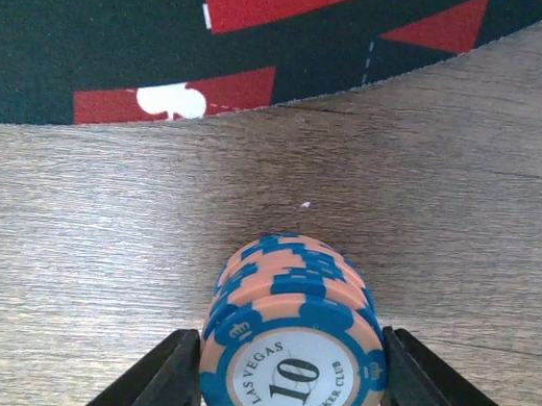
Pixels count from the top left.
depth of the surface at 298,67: 9.1 centimeters
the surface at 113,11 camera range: 8.8 centimeters
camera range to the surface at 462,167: 10.0 centimeters
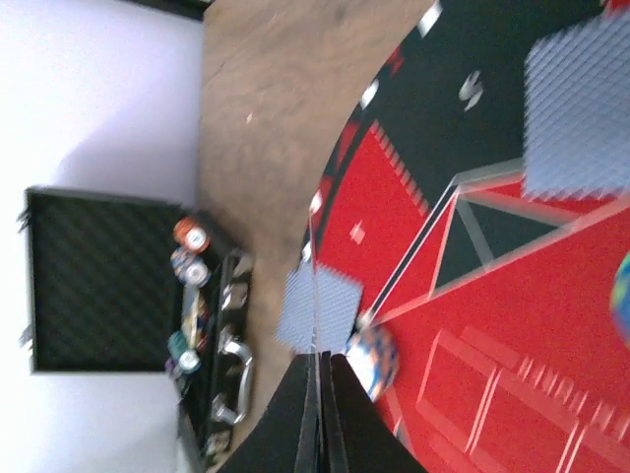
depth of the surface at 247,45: 43.4 centimeters
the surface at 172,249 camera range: 59.9 centimeters
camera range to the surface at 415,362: 22.1 centimeters
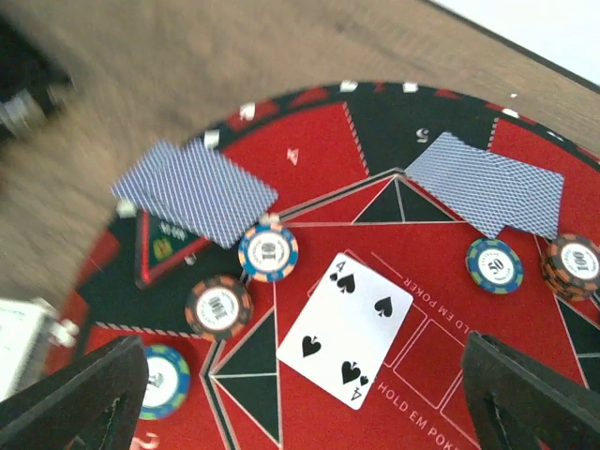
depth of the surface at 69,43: 33.4 centimeters
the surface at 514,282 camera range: 25.9 centimeters
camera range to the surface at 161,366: 21.6 centimeters
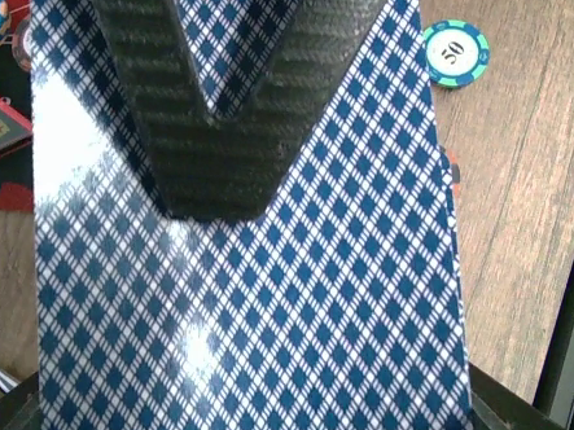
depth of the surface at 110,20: 6.3 centimeters
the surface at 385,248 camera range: 7.4 centimeters
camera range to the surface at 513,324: 27.1 centimeters
